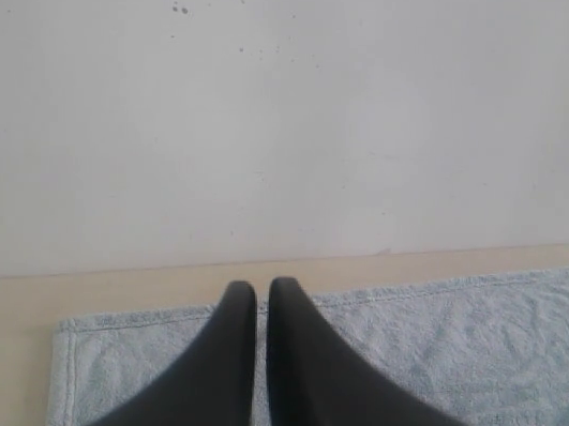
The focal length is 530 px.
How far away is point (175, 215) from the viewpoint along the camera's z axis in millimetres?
652

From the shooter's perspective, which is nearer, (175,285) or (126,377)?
(126,377)

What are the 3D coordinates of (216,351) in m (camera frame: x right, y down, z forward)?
(-0.011, 0.022, 0.084)

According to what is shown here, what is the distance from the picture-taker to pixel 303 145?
0.653 meters

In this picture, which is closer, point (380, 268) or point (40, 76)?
point (40, 76)

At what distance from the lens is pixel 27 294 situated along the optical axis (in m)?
0.606

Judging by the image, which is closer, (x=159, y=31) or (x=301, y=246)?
(x=159, y=31)

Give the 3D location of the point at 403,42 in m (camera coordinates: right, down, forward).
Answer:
(0.139, -0.200, 0.624)

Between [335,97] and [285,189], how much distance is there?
0.131 meters

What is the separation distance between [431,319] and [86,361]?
0.386 metres

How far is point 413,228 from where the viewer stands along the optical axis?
2.500ft

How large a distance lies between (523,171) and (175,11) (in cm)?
52.5

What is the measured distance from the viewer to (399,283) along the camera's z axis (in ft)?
2.307

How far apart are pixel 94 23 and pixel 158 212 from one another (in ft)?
0.748

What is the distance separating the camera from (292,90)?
0.616 meters

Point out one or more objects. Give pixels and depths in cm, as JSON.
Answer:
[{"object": "towel", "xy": [458, 344], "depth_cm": 60.3}]

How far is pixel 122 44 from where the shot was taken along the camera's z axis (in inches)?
21.35

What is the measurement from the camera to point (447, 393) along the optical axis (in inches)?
21.02
